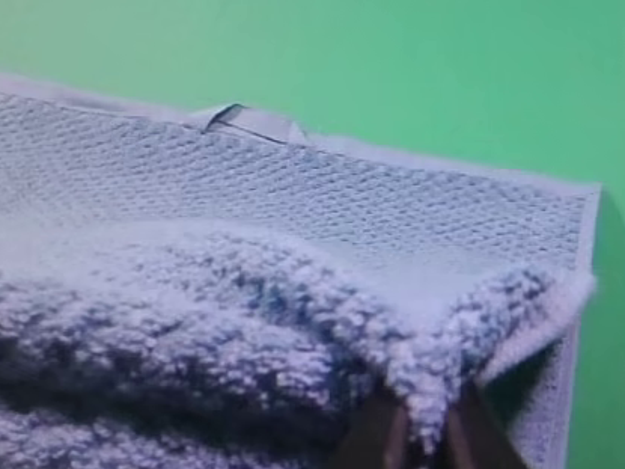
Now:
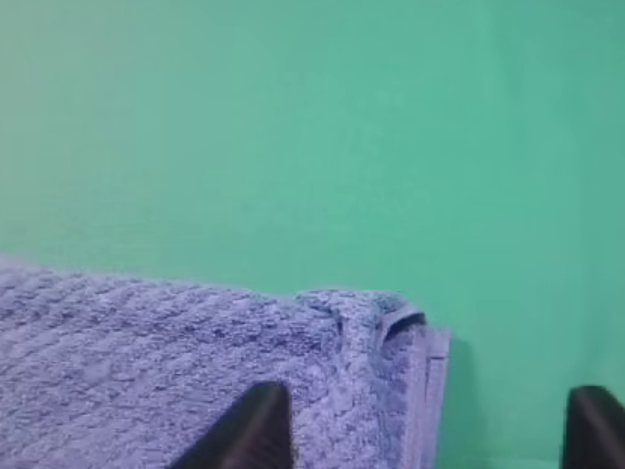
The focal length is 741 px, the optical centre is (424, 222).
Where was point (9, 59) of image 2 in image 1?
[239, 7]
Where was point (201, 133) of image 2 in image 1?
[379, 69]
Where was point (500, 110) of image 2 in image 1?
out of view
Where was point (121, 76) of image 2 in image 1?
[321, 23]
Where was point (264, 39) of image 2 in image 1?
[434, 2]
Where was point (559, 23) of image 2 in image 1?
out of view
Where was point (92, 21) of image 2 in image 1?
out of view
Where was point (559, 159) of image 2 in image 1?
out of view
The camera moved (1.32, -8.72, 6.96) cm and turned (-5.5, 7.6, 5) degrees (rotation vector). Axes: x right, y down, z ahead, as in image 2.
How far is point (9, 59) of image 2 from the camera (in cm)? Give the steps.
Same point in image 1: (239, 7)
Lens distortion: small
Without the rotation = (239, 7) rotated by (5.5, -7.6, -5) degrees = (99, -62)
Disparity in y = -62 − 59 = -121 px
Pixels from centre = -62 − 222 = -284 px
Depth = (focal length × move down − pixels from centre × move ahead) / disparity = (741 × (-8.72) − (-284) × 6.96) / (-121) = (-6461.52 − (-1976.64)) / (-121) = -4484.88 / (-121) = 37.1 cm
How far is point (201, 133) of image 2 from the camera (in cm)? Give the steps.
Same point in image 1: (379, 69)
Lens distortion: small
Without the rotation = (379, 69) rotated by (5.5, -7.6, -5) degrees = (260, -1)
Disparity in y = -1 − 133 = -134 px
Pixels from centre = -1 − 222 = -223 px
Depth = (focal length × move down − pixels from centre × move ahead) / disparity = (741 × (-8.72) − (-223) × 6.96) / (-134) = (-6461.52 − (-1552.08)) / (-134) = -4909.44 / (-134) = 36.6 cm
